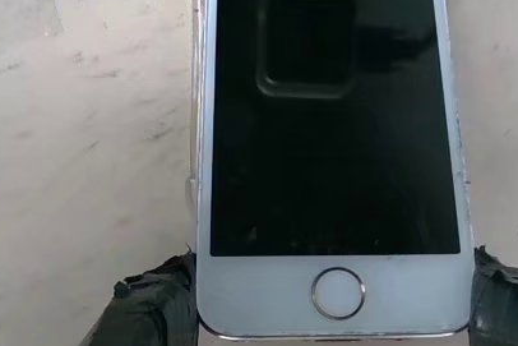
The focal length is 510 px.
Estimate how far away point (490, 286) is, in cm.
8.8
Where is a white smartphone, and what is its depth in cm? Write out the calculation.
Pixel: (333, 229)
Endpoints: (195, 136), (458, 136)
Span in pixels = 458 - 195 = 263 px
Actual span ≈ 5.4 cm
Distance from the camera = focal length × actual span / span in pixels = 510 × 5.4 / 263 = 10.5 cm
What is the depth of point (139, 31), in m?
0.121
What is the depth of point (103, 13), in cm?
12.2
